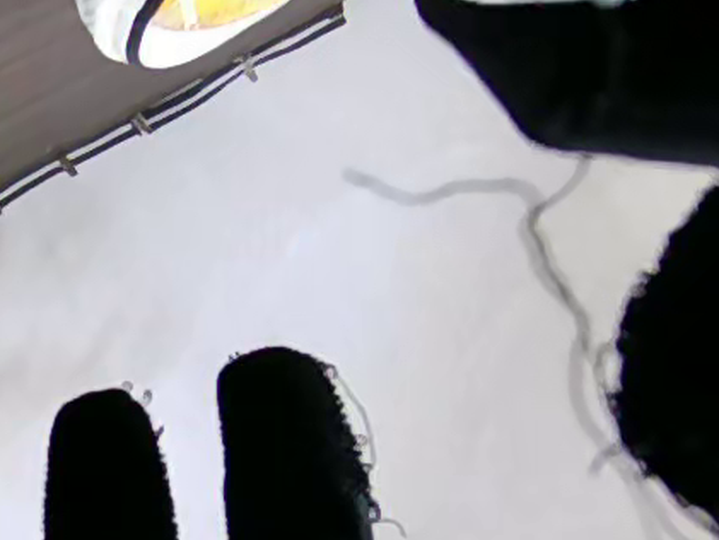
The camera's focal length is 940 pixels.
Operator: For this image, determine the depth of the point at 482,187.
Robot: I'd estimate 58.0 cm.
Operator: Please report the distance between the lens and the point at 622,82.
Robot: I'd say 23.1 cm.
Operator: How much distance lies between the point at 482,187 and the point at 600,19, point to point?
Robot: I get 34.7 cm.
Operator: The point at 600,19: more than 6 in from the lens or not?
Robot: Yes.
